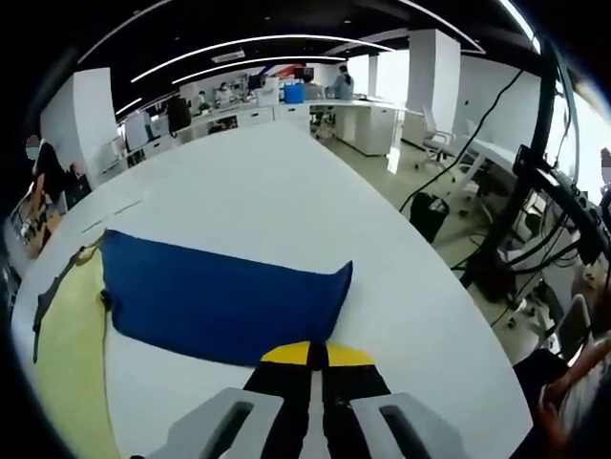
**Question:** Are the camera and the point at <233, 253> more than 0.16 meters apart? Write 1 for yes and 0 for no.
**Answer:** 1

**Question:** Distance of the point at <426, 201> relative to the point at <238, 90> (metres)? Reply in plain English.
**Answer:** Somewhere around 5.054 meters.

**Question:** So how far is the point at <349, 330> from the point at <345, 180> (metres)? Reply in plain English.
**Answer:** Looks like 0.241 meters.

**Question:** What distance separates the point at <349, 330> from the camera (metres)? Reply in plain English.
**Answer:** About 0.145 meters.

